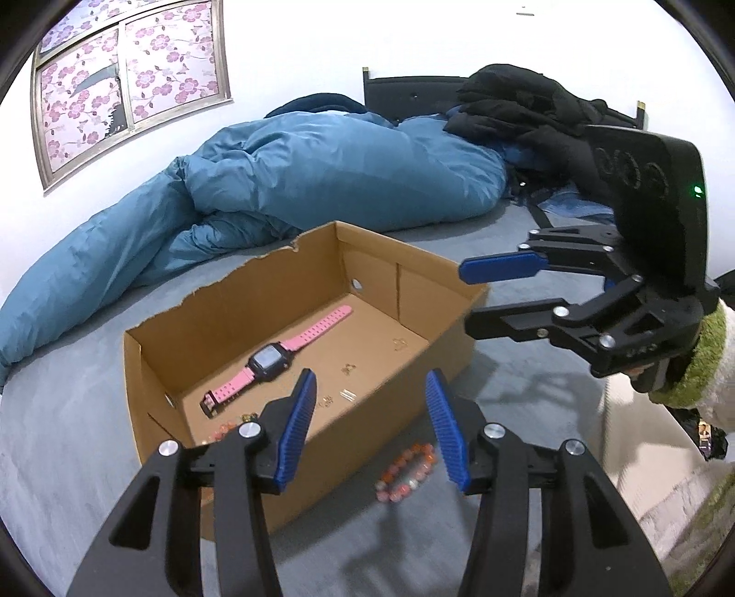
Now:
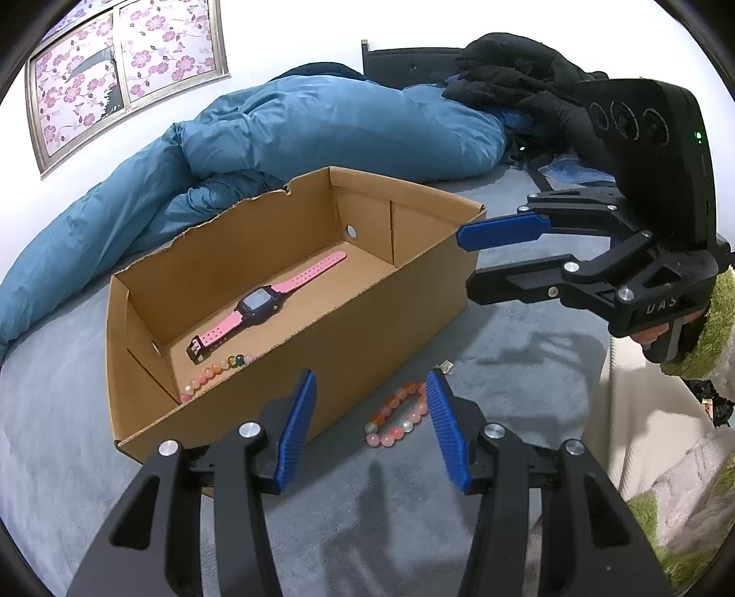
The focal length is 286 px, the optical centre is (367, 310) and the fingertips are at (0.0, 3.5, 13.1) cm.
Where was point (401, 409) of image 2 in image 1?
[408, 468]
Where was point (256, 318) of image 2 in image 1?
[267, 376]
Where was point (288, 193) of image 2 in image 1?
[295, 249]
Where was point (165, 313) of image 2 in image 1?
[177, 366]
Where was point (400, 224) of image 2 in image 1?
[407, 286]
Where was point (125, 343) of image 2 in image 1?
[146, 410]
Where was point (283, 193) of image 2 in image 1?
[291, 250]
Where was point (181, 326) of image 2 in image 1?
[193, 379]
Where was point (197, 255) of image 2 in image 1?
[207, 313]
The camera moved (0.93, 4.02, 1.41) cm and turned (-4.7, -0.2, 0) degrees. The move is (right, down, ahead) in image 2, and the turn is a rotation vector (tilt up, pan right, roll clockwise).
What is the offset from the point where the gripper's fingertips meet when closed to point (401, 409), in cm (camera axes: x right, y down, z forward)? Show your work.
Same point in image 1: (408, 468)
Lens distortion: too large to triangulate
Depth ≈ 21.3 cm
Right of the camera ≈ 2.7 cm
Down from the camera ≈ 7.8 cm
Offset = (right, down, depth) - fingertips = (2.7, 7.8, 21.3) - (0.0, 3.5, 13.1) = (2.7, 4.3, 8.2) cm
Between the fingers? no
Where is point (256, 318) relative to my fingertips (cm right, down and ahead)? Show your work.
Same point in image 1: (267, 376)
Lens distortion: too large to triangulate
Depth ≈ 28.7 cm
Right of the camera ≈ -11.8 cm
Down from the camera ≈ 0.8 cm
Offset = (right, down, depth) - fingertips = (-11.8, 0.8, 28.7) - (0.0, 3.5, 13.1) = (-11.8, -2.7, 15.6) cm
Between the fingers? no
